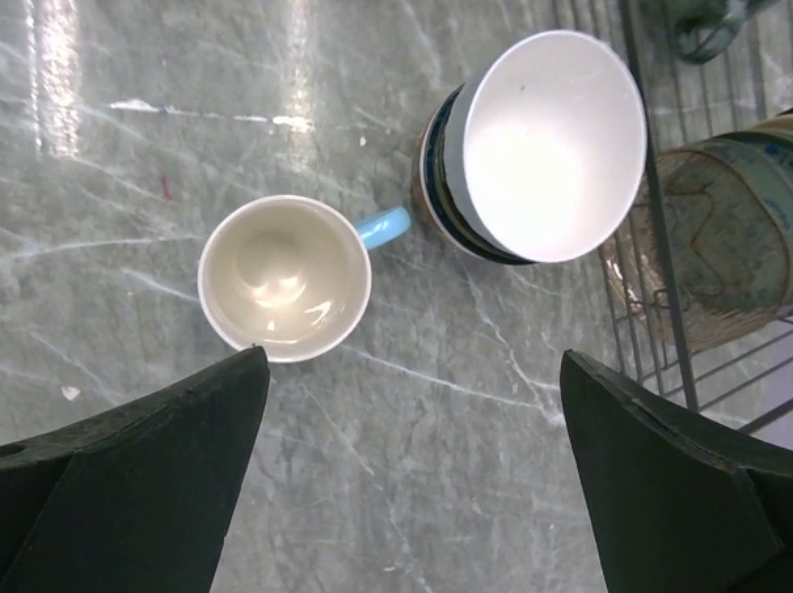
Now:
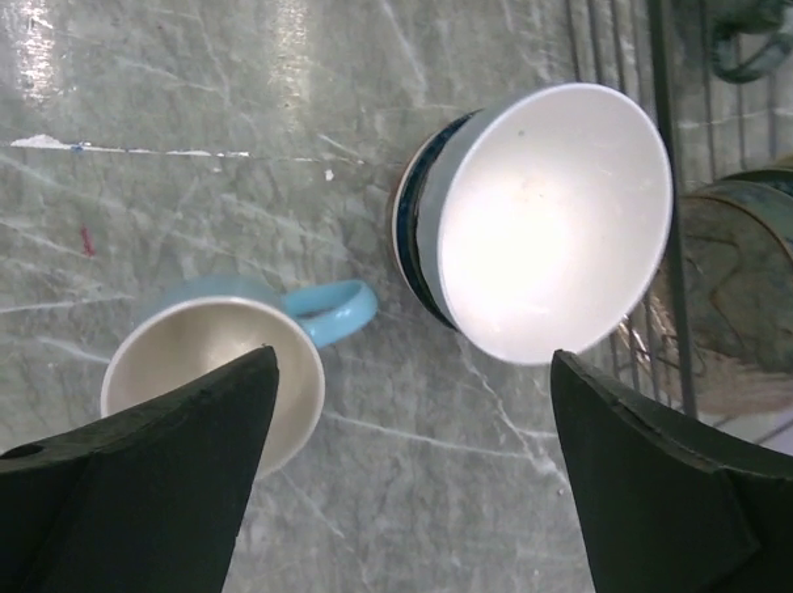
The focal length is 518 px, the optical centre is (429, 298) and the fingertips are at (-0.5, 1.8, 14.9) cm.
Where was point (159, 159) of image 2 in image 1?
[226, 122]
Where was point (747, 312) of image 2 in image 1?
[724, 256]
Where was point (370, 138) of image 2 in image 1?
[395, 112]
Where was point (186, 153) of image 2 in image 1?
[248, 119]
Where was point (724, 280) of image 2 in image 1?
[701, 226]
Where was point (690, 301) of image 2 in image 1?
[673, 248]
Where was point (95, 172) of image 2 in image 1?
[175, 131]
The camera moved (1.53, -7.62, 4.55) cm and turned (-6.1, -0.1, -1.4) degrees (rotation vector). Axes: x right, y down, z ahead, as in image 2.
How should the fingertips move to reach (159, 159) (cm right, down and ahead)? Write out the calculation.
Same point in image 1: (226, 122)
Lens distortion: small
Without the rotation = (226, 122) rotated by (6.1, 0.1, 1.4) degrees = (223, 53)
Parallax in y = 53 - 159 = -106 px
Pixels from centre = 53 - 298 = -245 px
Depth = (focal length * move down - pixels from centre * move ahead) / parallax = (518 * (-7.62) - (-245) * 4.55) / (-106) = (-3947.16 - (-1114.75)) / (-106) = -2832.41 / (-106) = 26.7 cm
Right of the camera: about -14.0 cm
Down from the camera: about -7.3 cm
Offset = (right, down, depth) - fingertips = (-14.0, -7.3, 26.7) - (-0.5, 1.8, 14.9) = (-13.5, -9.1, 11.8) cm
If I closed now, would that point be between the fingertips? no
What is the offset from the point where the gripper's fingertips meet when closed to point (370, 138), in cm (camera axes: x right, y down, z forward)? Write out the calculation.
Same point in image 1: (395, 112)
Lens distortion: small
Without the rotation = (395, 112) rotated by (6.1, 0.1, 1.4) degrees = (400, 46)
Parallax in y = 46 - 138 = -92 px
Pixels from centre = 46 - 298 = -252 px
Depth = (focal length * move down - pixels from centre * move ahead) / parallax = (518 * (-7.62) - (-252) * 4.55) / (-92) = (-3947.16 - (-1146.6)) / (-92) = -2800.56 / (-92) = 30.4 cm
Right of the camera = (x - centre x) * depth / focal length = (370 - 429) * 30.4 / 518 = -3.5 cm
Down from the camera = (y - centre y) * depth / focal length = (138 - 298) * 30.4 / 518 = -9.4 cm
Offset = (right, down, depth) - fingertips = (-3.5, -9.4, 30.4) - (-0.5, 1.8, 14.9) = (-3.0, -11.2, 15.5) cm
If I closed now, would that point be between the fingertips? no
